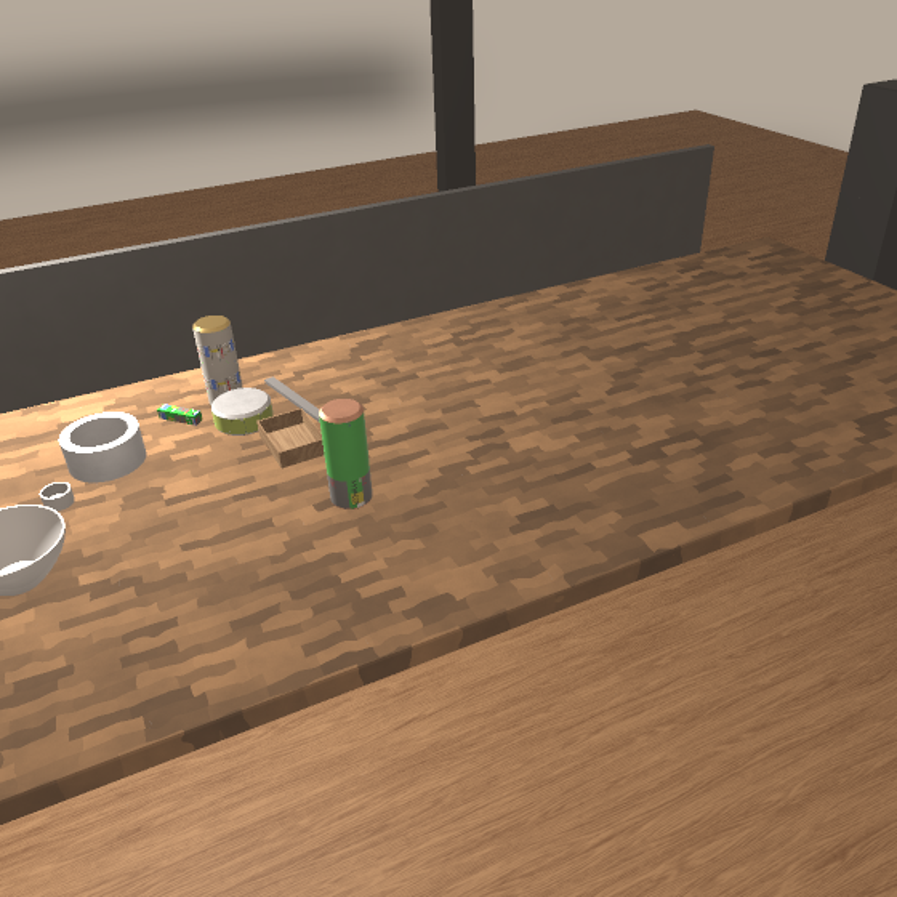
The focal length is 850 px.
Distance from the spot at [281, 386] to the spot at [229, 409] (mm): 128
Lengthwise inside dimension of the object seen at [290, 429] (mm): 91
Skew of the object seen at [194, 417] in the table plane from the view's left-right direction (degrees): 21
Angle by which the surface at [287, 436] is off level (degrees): 2
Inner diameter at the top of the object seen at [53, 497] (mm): 32
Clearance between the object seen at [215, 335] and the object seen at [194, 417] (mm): 31
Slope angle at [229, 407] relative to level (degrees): 2
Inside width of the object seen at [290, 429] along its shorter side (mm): 64
